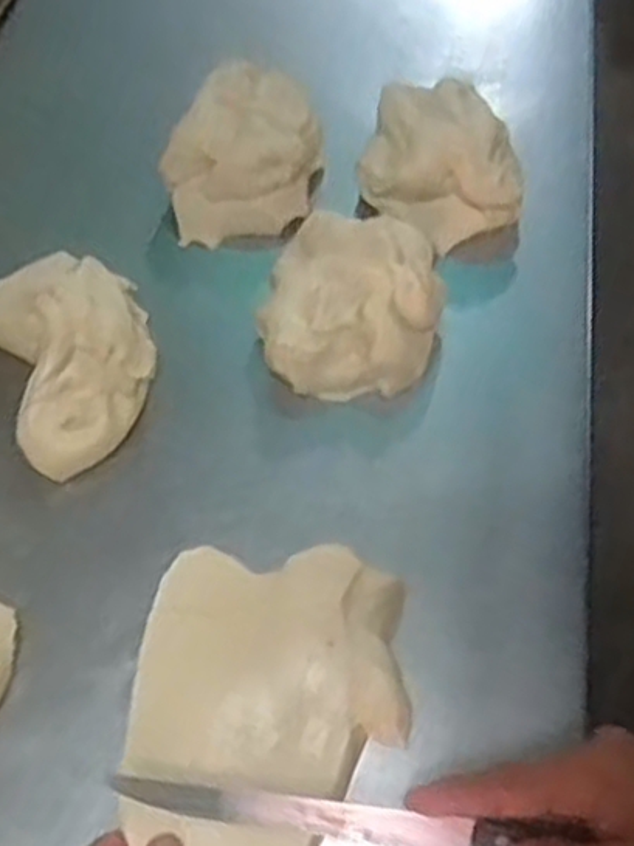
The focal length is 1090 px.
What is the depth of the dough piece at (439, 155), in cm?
73.0
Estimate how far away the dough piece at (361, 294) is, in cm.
67.2
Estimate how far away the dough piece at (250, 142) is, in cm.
73.6
